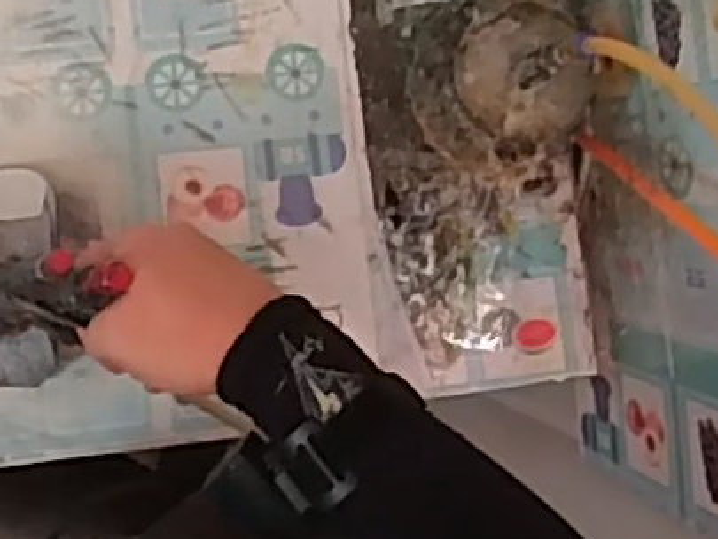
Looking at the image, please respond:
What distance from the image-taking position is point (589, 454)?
86.1cm

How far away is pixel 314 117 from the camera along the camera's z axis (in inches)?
28.29

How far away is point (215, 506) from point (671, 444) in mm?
309

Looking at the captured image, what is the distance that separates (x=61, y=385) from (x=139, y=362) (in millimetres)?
230

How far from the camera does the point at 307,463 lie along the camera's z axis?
0.465m

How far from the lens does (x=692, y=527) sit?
70.7 cm

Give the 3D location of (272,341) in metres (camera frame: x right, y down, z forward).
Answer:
(-0.041, 0.032, 0.473)

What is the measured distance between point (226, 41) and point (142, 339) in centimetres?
29.6

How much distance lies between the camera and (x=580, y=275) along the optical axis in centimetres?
76.1

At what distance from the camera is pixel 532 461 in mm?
901

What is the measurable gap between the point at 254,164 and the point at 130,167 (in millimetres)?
86

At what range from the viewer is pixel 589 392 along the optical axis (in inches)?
32.40

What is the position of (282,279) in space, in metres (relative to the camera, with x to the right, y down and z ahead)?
(-0.055, 0.006, 0.715)

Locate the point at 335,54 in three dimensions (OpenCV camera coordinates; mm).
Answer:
(-18, -152, 720)

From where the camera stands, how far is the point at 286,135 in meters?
0.716

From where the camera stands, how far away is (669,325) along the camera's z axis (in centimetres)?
69.4
